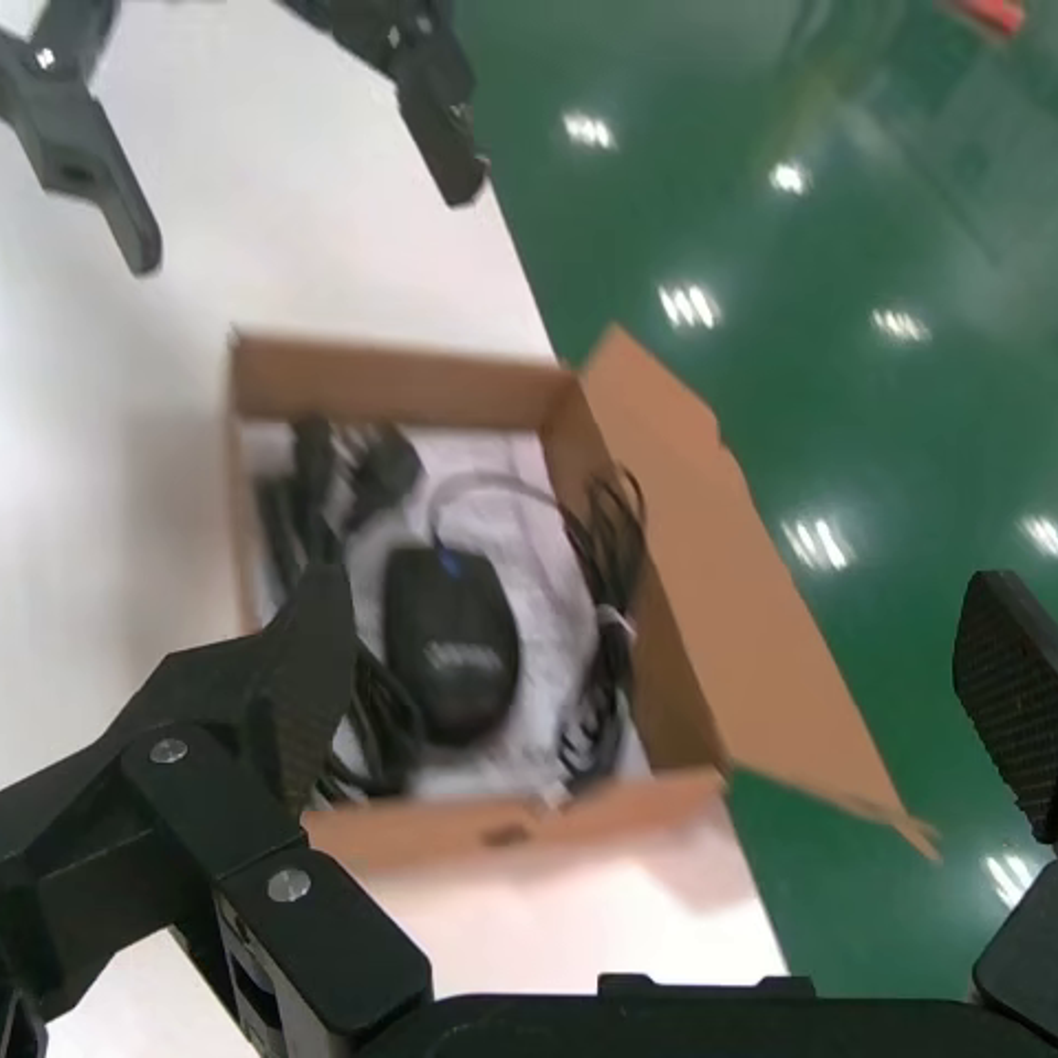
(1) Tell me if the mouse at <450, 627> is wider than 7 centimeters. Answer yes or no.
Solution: No.
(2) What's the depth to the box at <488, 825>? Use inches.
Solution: The camera is 13.4 inches from the box at <488, 825>.
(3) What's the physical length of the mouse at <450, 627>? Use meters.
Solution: About 0.084 meters.
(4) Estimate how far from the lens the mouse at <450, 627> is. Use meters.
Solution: 0.391 meters from the camera.
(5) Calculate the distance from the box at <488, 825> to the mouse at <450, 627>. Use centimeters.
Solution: Straight line: 8.6 centimeters.
